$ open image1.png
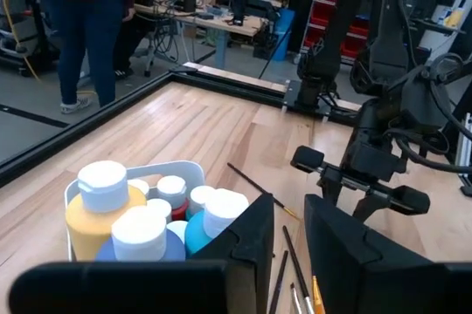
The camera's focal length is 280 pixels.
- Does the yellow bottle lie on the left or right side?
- Left.
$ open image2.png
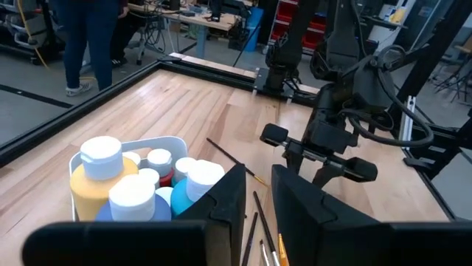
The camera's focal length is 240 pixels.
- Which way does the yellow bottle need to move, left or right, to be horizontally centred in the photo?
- Right.
